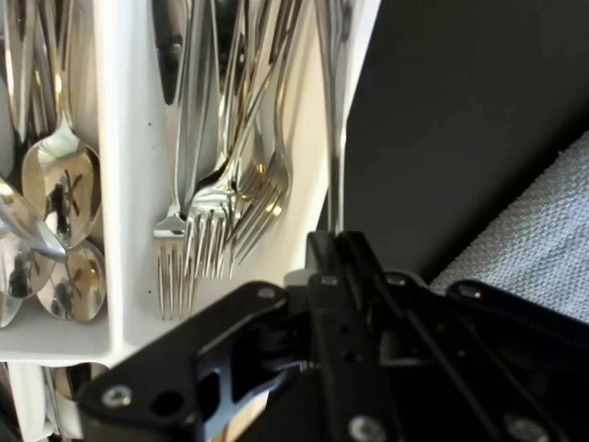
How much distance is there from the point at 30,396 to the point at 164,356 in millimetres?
265

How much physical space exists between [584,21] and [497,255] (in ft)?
0.45

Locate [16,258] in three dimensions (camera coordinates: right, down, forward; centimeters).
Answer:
(-14.4, 2.0, 22.2)

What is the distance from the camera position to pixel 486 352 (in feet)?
0.31

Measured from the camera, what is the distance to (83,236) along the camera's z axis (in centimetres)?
22.4

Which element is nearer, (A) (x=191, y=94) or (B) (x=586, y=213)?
(A) (x=191, y=94)

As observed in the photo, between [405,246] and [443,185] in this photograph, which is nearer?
[443,185]

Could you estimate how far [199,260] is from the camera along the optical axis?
0.26m

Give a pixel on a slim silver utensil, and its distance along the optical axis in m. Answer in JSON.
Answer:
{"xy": [335, 123], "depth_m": 0.184}

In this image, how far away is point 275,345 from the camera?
0.12 m

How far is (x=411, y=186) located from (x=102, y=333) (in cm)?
20.4

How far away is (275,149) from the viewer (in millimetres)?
235

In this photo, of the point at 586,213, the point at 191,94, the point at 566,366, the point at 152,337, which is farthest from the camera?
the point at 586,213

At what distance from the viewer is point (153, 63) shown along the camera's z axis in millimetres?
202

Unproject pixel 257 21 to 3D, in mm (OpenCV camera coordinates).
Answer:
(-16, -88, 198)

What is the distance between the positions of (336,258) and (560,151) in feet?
0.68

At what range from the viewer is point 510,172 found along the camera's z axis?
290 mm

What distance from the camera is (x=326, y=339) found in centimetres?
9.5
